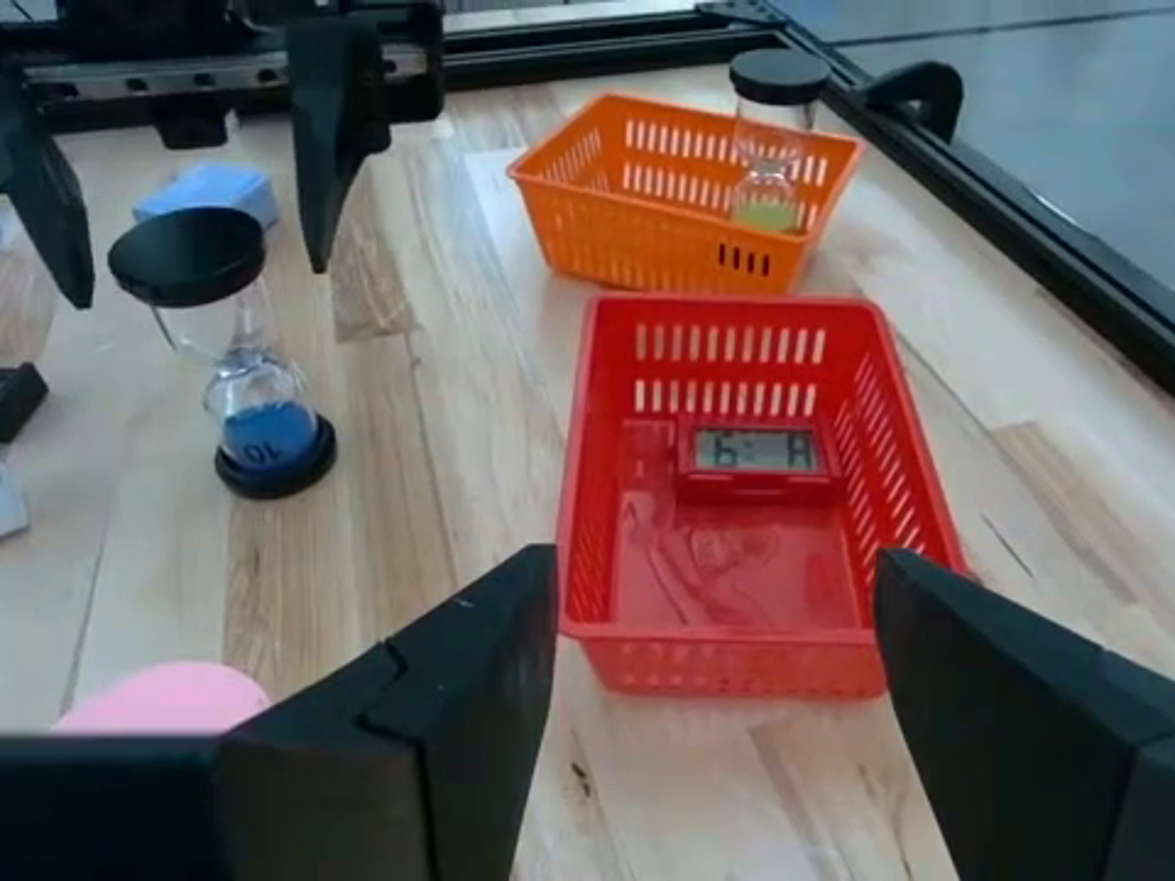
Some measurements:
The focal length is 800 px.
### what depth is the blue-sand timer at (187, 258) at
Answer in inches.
The camera is 9.6 in from the blue-sand timer at (187, 258).

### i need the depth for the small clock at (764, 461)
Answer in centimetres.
30.6 cm.

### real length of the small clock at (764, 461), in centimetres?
Somewhere around 6.0 cm.

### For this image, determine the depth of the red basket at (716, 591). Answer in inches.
Approximately 11.0 in.

